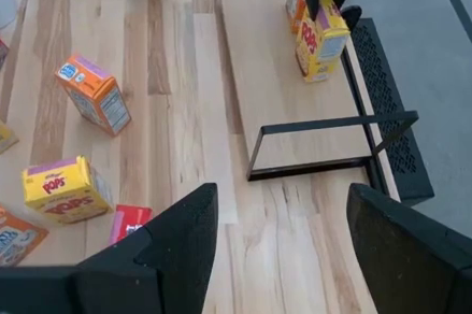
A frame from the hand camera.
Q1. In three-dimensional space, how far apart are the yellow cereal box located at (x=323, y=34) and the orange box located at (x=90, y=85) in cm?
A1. 32.9

